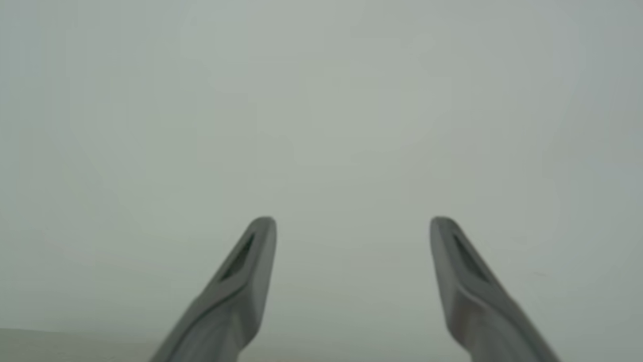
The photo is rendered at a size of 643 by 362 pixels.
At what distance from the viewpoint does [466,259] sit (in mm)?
89

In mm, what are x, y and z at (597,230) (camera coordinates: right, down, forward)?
(383, 67, 510)

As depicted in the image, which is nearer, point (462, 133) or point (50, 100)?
point (462, 133)

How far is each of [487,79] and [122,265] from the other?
717 mm

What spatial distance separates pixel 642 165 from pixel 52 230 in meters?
1.02

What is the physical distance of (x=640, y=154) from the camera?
0.48 metres

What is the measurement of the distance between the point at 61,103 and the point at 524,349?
86.5 centimetres

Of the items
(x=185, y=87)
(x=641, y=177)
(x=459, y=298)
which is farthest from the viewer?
(x=185, y=87)

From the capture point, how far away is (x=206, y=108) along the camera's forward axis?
0.66m

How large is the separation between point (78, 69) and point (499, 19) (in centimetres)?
69.8

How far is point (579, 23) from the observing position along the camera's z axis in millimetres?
486

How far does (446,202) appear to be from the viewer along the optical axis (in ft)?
1.85

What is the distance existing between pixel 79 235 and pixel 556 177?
845 mm

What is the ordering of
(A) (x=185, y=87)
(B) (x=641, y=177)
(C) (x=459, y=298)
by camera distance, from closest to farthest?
(C) (x=459, y=298) < (B) (x=641, y=177) < (A) (x=185, y=87)

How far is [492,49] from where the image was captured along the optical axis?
20.50 inches

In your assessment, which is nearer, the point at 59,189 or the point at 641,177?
the point at 641,177

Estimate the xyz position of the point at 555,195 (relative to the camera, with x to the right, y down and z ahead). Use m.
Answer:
(0.325, 0.019, 0.520)

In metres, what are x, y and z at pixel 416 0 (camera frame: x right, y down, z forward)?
(0.130, -0.248, 0.540)

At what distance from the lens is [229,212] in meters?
0.67

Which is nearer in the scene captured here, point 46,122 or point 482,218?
point 482,218

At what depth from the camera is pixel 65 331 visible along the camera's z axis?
83.5cm

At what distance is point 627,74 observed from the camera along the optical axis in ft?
1.56

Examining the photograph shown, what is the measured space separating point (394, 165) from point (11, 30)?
0.75 m
